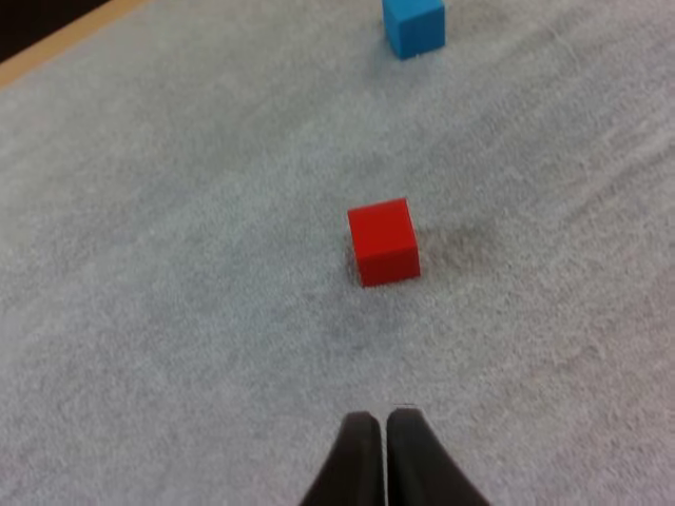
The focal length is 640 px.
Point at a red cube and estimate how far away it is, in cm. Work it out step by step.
Location: (383, 240)
Edges: (376, 204), (393, 281)
Apparent span = √((393 - 376)² + (281 - 204)²) = 79 px
True span ≈ 5.1 cm
Distance from the camera = focal length × true span / apparent span = 640 × 5.1 / 79 = 41.3 cm
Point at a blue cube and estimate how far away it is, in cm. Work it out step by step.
Location: (413, 25)
Edges: (385, 30), (445, 30)
Apparent span = 445 - 385 = 60 px
True span ≈ 4.8 cm
Distance from the camera = focal length × true span / apparent span = 640 × 4.8 / 60 = 51.2 cm
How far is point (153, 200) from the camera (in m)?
0.49
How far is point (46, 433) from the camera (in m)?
0.40
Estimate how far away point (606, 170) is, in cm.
44.1
